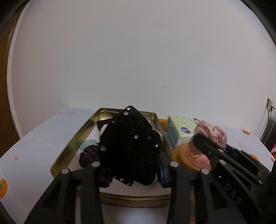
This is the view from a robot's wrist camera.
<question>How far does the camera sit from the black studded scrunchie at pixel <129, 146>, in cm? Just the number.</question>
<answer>8.2</answer>
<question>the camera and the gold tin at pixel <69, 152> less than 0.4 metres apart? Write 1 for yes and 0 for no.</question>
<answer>1</answer>
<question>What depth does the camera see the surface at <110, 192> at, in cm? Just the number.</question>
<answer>13.7</answer>
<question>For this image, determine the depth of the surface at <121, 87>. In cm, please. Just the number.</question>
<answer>39.9</answer>
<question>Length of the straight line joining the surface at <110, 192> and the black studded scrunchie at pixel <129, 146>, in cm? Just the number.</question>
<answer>11.9</answer>
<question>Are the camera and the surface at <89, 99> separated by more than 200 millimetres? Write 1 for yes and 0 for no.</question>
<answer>1</answer>
